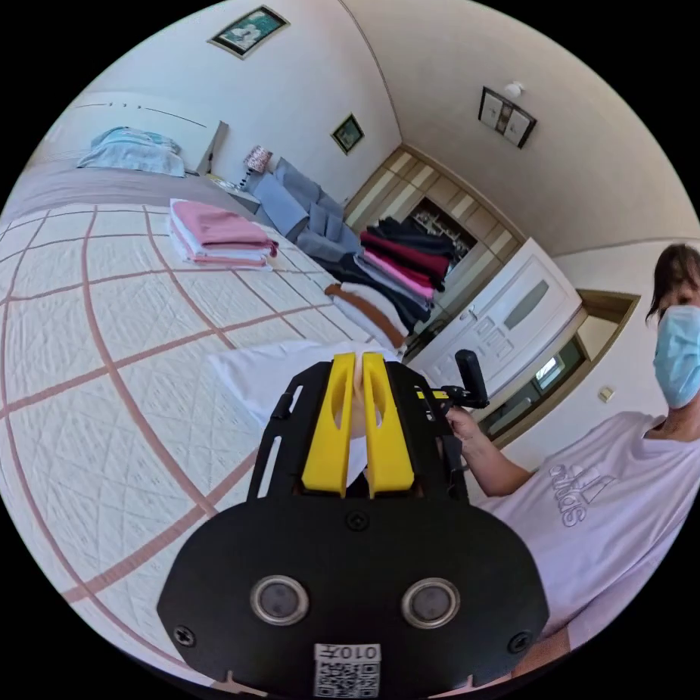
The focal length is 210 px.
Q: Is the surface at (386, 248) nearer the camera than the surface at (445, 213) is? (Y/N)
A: Y
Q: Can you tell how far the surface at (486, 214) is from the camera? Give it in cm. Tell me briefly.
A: Looks like 327.8 cm.
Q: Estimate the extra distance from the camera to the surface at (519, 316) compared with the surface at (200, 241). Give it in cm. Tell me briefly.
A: 164.4 cm, approximately.
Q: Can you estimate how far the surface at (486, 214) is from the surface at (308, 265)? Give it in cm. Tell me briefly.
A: Approximately 435.4 cm.
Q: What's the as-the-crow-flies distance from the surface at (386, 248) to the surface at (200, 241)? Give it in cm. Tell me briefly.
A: About 62.0 cm apart.
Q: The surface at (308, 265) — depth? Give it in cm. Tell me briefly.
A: I'd say 108.3 cm.
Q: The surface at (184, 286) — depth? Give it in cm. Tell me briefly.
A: Close to 38.0 cm.
